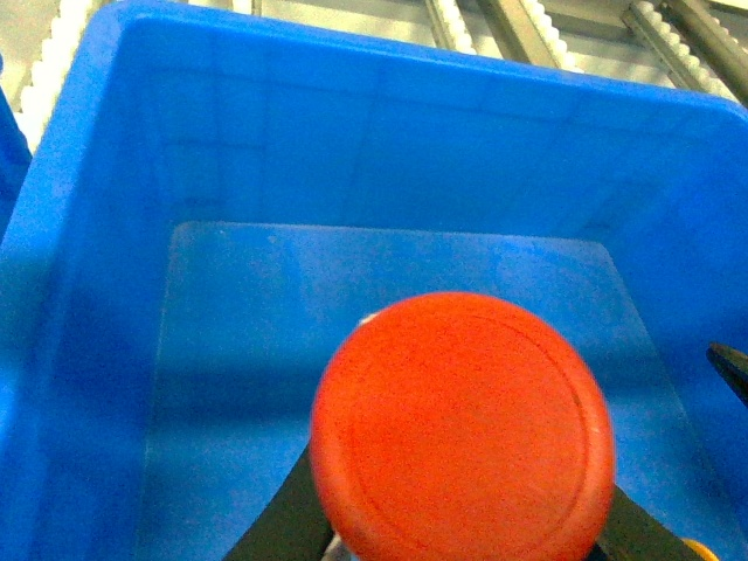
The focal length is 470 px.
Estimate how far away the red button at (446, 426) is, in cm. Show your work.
Real size ≈ 4.1 cm
Edge pixels: (311, 426), (611, 426)
Size in pixels = 611 − 311 = 300 px
Depth = focal length × real size ÷ size in pixels = 470 × 4.1 ÷ 300 = 6.4 cm
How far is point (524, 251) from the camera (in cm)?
42.7
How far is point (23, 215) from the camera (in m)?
0.155
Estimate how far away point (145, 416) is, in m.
0.273
